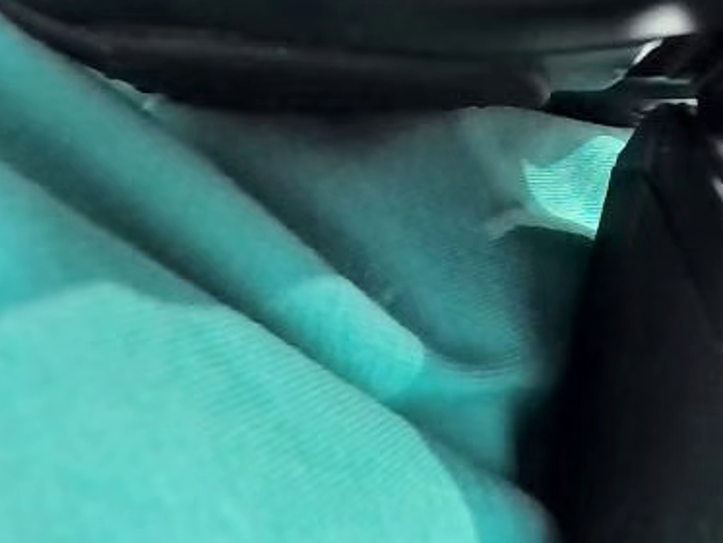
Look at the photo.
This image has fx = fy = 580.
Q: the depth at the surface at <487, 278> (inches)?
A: 2.8 inches from the camera.
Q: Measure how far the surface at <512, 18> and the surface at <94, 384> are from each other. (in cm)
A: That's roughly 5.7 centimetres.
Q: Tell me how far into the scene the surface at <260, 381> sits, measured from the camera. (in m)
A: Estimated at 0.068 metres.
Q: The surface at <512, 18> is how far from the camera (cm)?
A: About 5.2 centimetres.
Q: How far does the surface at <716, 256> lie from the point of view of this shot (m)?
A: Around 0.047 metres.
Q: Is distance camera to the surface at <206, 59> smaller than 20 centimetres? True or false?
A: True
